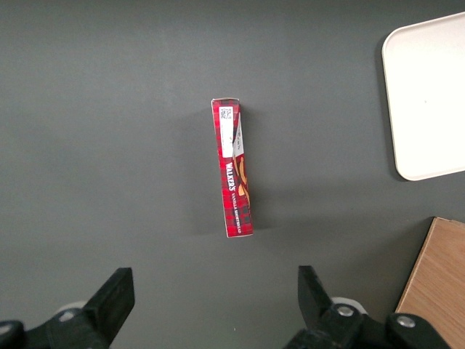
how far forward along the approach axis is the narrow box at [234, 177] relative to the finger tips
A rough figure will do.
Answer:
27 centimetres
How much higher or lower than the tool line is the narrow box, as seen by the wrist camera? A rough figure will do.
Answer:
up 1 centimetre
